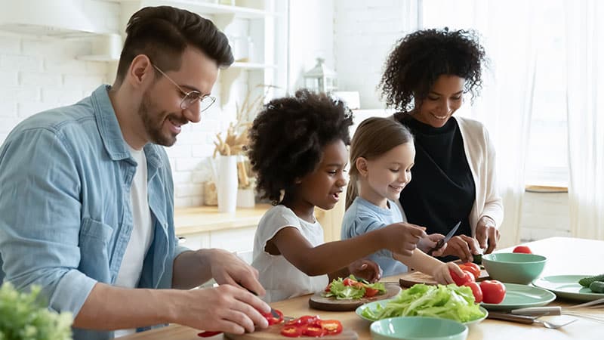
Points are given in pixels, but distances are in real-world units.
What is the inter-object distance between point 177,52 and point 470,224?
4.95 ft

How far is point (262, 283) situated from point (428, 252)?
1.69 ft

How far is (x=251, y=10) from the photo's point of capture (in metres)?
4.56

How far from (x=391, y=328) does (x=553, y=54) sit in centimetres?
361

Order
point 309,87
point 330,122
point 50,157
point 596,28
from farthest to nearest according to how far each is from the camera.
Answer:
point 309,87 → point 596,28 → point 330,122 → point 50,157

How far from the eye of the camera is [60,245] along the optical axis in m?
1.51

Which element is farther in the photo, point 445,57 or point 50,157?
point 445,57

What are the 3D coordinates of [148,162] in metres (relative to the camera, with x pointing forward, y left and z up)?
(1.99, 0.40, 0.02)

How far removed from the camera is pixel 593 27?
424 centimetres

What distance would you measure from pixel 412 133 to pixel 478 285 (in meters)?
1.14

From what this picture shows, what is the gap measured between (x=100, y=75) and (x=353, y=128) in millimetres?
1611

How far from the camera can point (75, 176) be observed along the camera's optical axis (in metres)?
1.61

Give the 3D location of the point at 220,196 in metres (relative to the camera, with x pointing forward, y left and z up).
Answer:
(4.37, 0.48, -0.16)

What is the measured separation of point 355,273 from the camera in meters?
2.21

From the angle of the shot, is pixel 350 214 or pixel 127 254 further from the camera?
pixel 350 214

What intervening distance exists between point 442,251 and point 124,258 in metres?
0.90

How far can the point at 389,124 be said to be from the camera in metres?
2.50

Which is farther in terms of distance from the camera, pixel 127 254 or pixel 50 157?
pixel 127 254

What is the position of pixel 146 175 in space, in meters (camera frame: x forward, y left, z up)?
(1.97, 0.41, -0.01)

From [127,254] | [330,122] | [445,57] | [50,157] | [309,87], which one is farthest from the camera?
[309,87]

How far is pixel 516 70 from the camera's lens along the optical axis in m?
4.58

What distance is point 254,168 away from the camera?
235 cm

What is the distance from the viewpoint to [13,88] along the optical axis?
3801 millimetres
